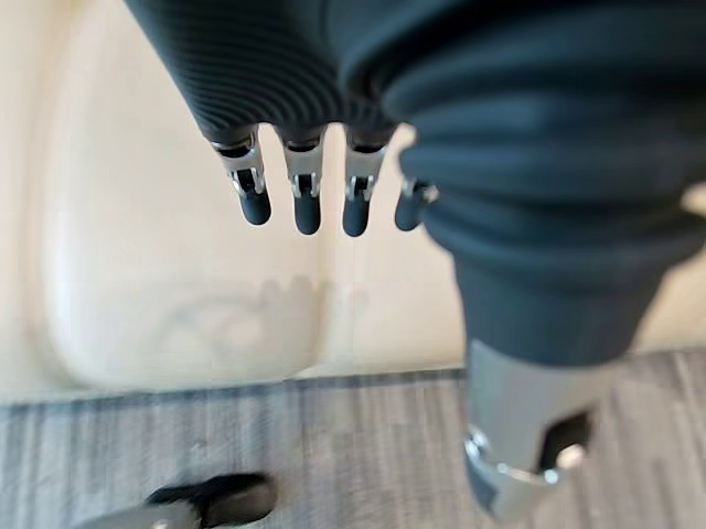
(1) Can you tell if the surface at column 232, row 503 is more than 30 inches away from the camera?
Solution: nope
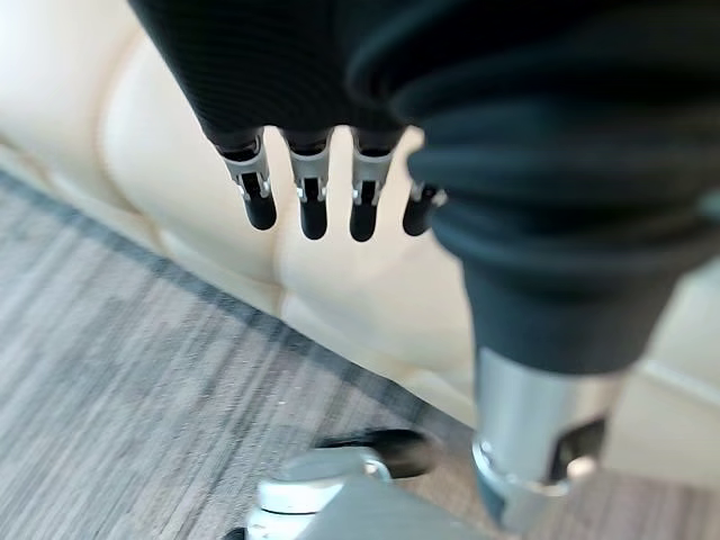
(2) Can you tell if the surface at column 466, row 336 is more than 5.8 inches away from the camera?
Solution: yep
